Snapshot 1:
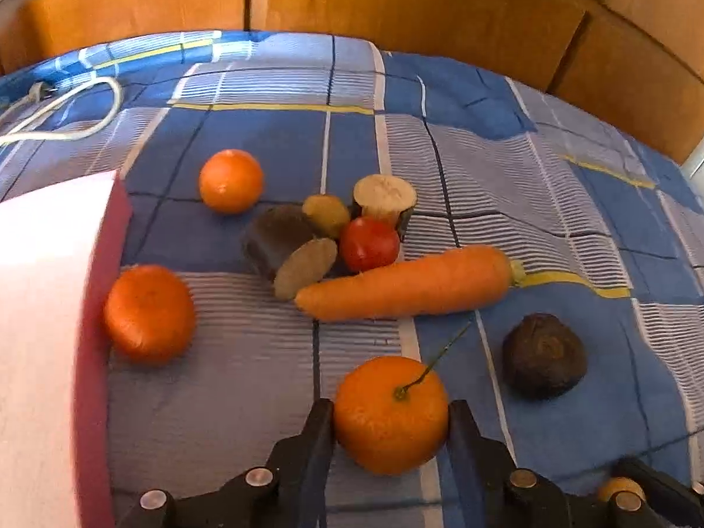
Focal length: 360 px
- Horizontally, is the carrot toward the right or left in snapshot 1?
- right
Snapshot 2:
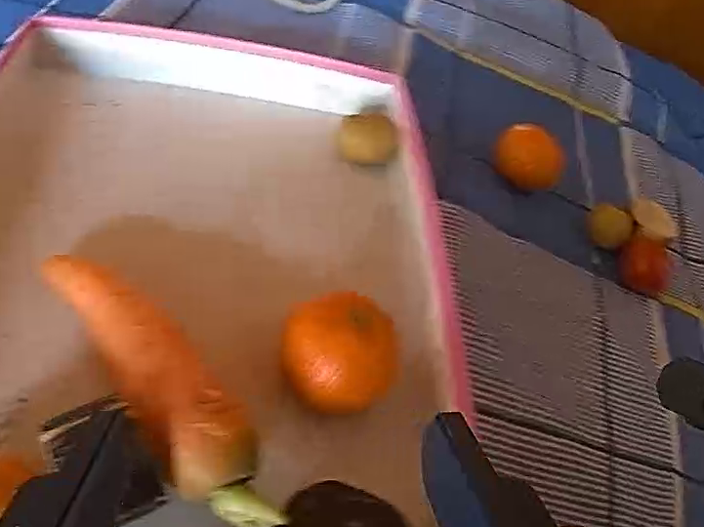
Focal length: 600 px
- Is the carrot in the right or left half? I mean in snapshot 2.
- left
